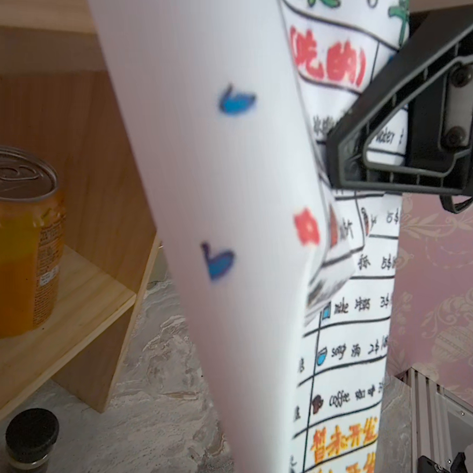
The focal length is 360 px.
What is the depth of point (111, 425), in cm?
46.9
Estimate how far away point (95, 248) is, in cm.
34.0
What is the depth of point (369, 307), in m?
0.177
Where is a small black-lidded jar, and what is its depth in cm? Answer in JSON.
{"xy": [30, 436], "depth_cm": 32.9}
